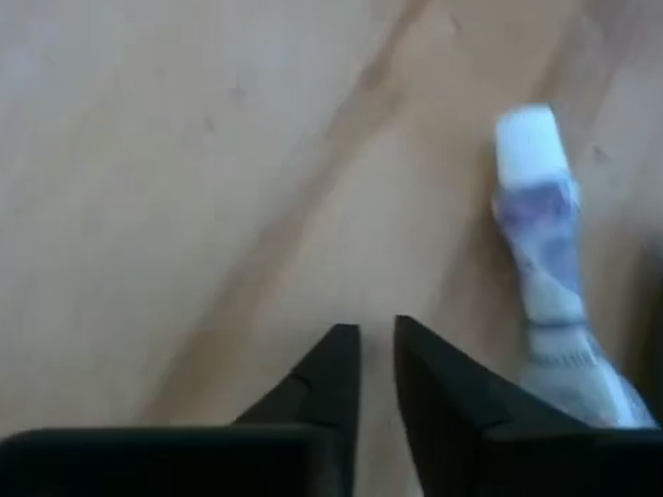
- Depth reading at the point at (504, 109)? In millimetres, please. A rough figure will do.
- 120 mm
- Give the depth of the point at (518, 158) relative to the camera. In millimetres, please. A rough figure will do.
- 101 mm
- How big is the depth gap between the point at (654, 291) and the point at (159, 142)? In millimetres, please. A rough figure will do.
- 30 mm
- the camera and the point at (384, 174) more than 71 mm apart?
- yes
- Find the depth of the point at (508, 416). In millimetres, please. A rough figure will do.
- 61 mm
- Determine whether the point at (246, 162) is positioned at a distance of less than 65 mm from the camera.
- no
